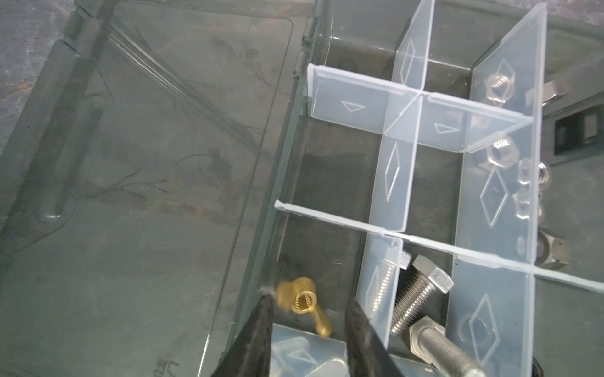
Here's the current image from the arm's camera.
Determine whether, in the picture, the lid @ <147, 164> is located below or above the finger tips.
above
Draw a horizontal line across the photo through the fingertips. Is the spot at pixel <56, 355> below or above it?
below
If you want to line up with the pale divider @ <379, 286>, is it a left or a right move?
right
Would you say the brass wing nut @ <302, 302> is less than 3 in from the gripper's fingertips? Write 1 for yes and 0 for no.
1
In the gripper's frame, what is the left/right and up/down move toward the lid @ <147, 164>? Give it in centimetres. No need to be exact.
left by 12 cm, then up by 3 cm
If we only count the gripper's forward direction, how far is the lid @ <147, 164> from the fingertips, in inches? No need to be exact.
around 3 in
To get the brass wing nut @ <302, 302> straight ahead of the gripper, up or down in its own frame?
down
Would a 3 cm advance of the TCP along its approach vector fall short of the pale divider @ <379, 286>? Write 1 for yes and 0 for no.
0
